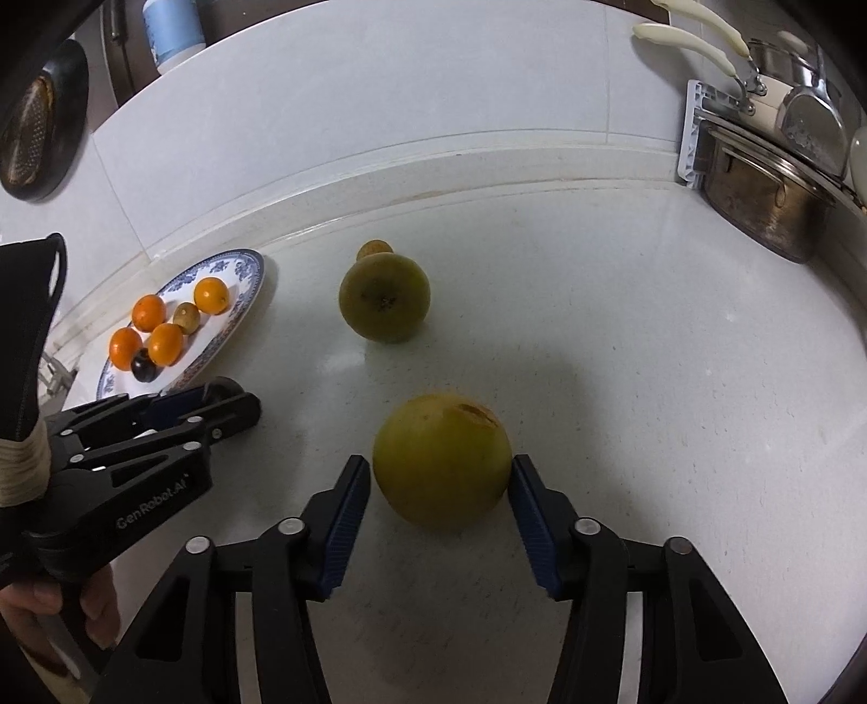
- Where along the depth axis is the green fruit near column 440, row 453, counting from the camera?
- 0.092 meters
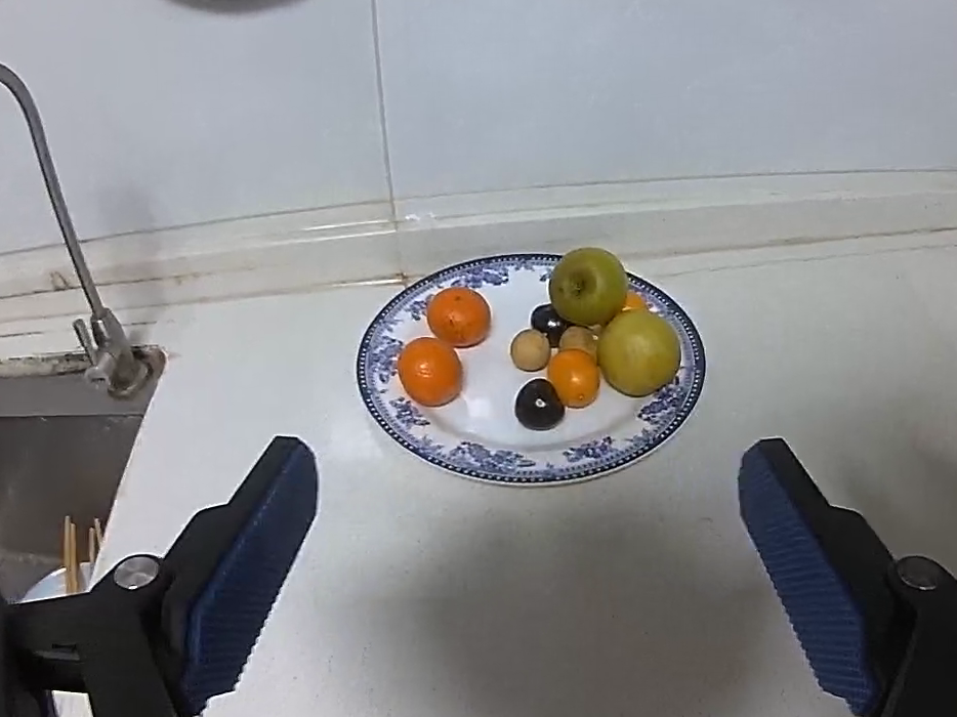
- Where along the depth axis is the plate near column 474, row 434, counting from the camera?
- 0.342 meters
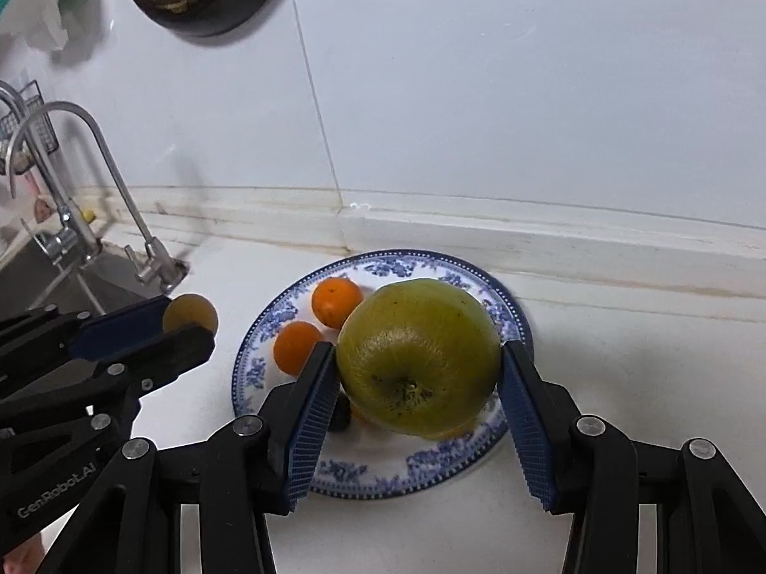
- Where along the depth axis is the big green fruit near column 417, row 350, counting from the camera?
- 0.101 meters
